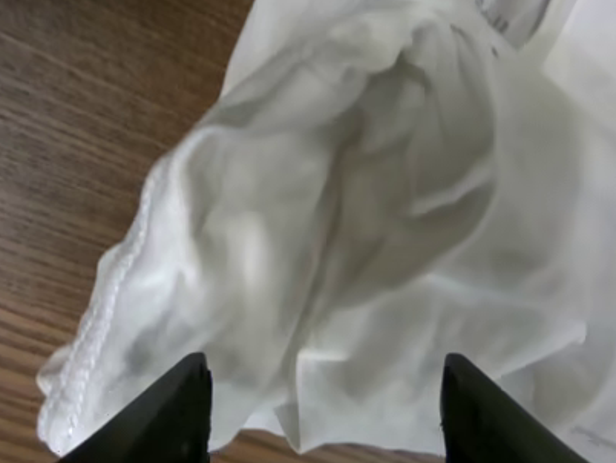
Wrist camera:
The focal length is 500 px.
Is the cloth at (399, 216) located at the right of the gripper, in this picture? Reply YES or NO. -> YES
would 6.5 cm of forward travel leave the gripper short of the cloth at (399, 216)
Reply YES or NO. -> NO
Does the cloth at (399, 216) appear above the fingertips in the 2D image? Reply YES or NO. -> YES
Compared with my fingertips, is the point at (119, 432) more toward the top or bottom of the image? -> bottom
